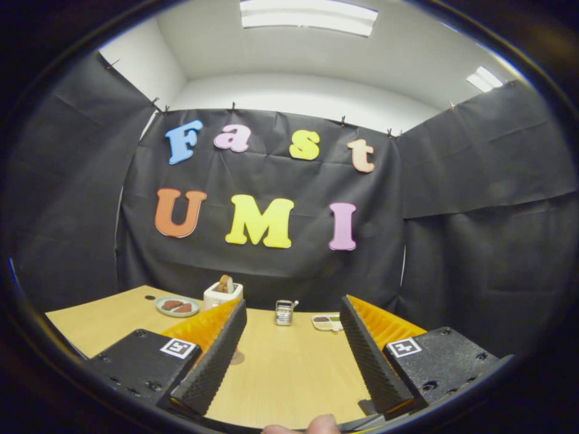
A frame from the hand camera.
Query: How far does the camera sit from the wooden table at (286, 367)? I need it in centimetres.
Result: Somewhere near 37.3 centimetres.
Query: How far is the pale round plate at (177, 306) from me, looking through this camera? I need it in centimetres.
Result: The depth is 67.3 centimetres.
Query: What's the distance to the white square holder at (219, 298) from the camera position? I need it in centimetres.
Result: Roughly 59.7 centimetres.
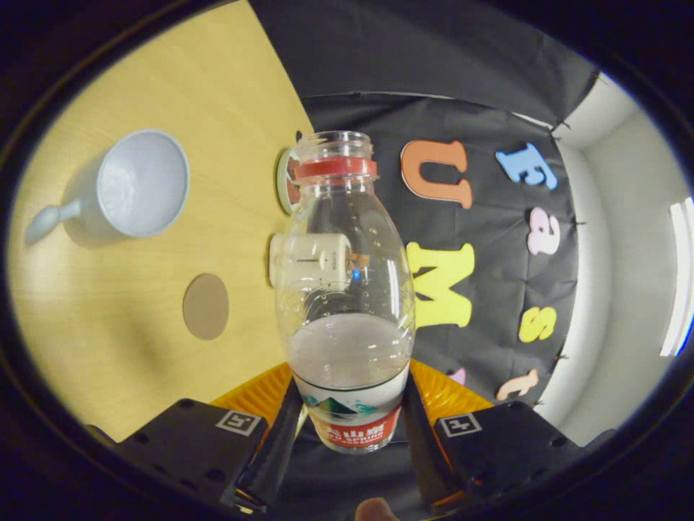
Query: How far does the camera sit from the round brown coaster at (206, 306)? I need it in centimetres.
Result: Somewhere near 28.7 centimetres.
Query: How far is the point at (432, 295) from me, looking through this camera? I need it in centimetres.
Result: The depth is 80.8 centimetres.
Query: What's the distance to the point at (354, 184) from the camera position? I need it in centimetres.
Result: Roughly 9.4 centimetres.
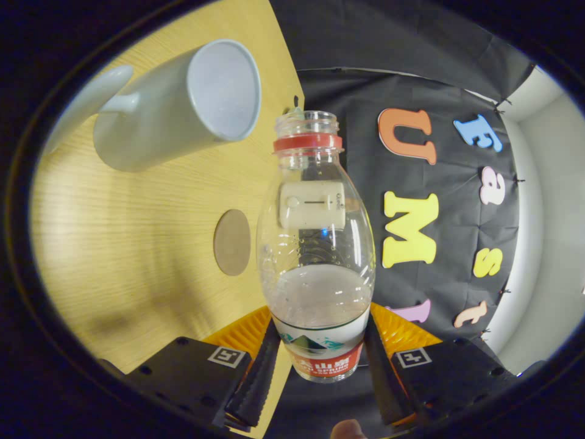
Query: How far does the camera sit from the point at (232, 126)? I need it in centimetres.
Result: Somewhere near 8.7 centimetres.
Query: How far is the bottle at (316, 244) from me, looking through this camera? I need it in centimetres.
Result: The depth is 8.5 centimetres.
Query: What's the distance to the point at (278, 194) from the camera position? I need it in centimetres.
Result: Roughly 9.0 centimetres.
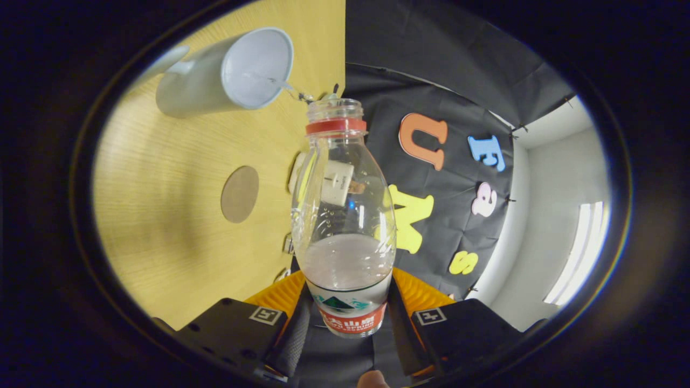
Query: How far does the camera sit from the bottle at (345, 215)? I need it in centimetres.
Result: Somewhere near 8.4 centimetres.
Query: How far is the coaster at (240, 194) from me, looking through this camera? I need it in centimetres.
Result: The depth is 25.0 centimetres.
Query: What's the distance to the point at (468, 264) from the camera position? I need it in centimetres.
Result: Roughly 95.8 centimetres.
